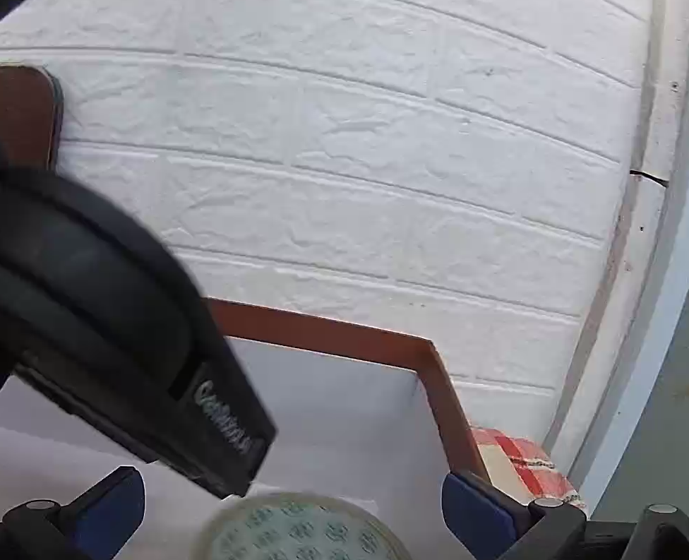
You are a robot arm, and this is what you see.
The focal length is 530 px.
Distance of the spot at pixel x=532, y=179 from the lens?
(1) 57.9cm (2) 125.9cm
1

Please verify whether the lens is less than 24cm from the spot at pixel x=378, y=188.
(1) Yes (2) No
2

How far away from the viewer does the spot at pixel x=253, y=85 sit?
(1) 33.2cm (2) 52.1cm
2

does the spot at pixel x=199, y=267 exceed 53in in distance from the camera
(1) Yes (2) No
2

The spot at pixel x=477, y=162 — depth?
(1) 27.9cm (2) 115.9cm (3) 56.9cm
3

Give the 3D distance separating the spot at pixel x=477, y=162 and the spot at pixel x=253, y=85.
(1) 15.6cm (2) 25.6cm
2

